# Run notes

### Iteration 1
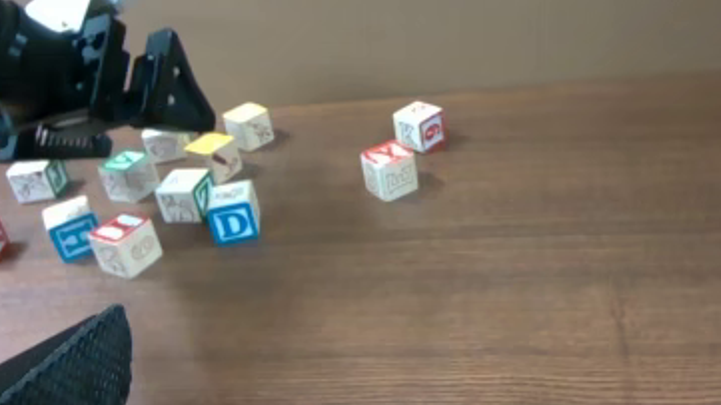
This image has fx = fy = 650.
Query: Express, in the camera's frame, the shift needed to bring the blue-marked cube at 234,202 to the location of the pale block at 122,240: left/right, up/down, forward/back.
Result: 6.5 cm to the left, 2.1 cm down, 2.3 cm back

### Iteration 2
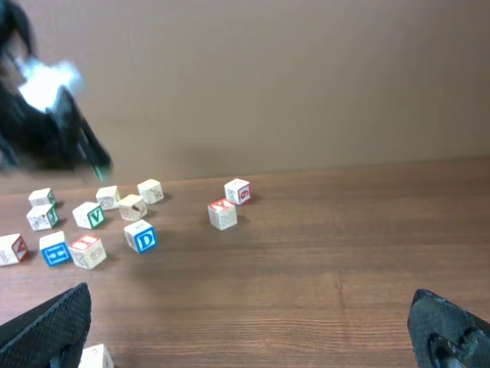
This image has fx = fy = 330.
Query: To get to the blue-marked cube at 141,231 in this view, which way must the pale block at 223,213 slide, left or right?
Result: Left
